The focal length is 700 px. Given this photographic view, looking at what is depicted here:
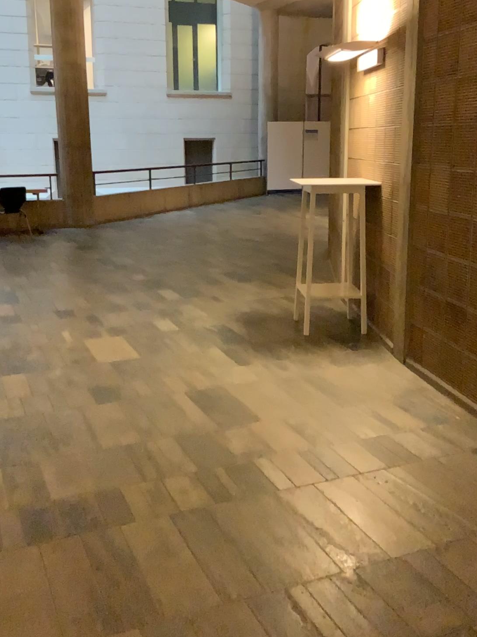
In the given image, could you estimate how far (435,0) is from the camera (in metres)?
3.95

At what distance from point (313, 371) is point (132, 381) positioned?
1.17 meters

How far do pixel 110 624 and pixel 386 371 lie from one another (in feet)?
9.17

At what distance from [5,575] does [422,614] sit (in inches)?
55.8

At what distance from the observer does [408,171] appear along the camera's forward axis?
4.50 meters

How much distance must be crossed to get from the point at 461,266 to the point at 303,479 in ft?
5.18

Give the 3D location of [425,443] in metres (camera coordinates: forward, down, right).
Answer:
(3.52, 0.62, 0.93)

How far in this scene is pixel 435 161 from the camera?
4129 mm

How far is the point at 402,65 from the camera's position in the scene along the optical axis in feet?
14.6

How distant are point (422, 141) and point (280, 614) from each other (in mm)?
3024

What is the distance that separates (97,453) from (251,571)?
118 centimetres

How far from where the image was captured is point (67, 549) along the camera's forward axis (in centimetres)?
264

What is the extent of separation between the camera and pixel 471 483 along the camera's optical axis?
3.12 metres

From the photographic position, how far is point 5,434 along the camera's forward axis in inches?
143

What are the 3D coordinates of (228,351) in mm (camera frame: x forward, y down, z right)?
(4967, 234, -72)

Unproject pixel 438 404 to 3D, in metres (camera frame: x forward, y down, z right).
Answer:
(4.04, 0.49, 1.15)

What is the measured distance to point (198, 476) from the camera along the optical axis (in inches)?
126

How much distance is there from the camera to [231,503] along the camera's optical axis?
2978mm
